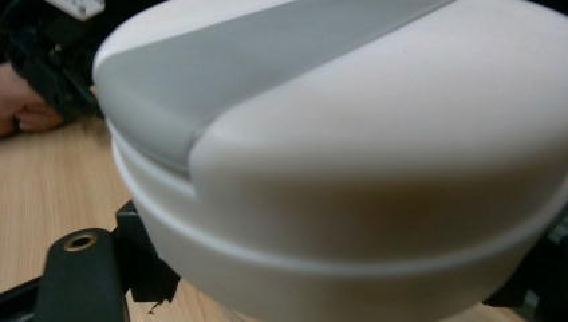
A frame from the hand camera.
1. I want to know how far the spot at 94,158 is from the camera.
28.8 centimeters.
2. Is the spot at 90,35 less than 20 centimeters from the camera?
No.
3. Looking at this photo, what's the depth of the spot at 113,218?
22.8 centimeters.
